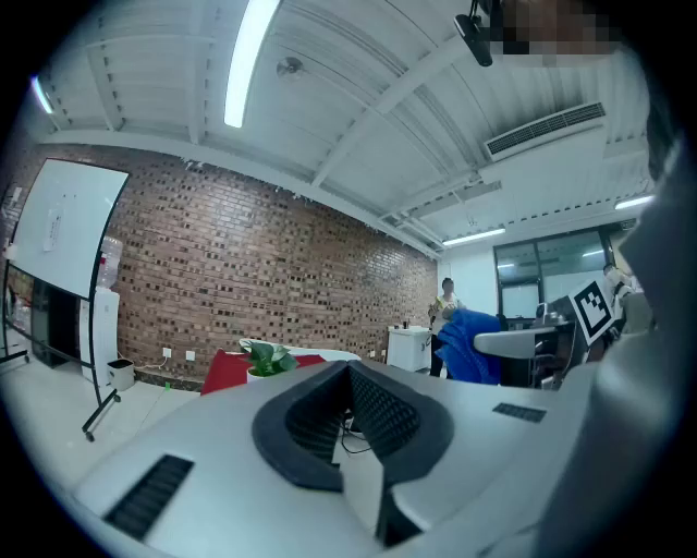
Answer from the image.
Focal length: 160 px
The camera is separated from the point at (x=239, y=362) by 0.775 meters.
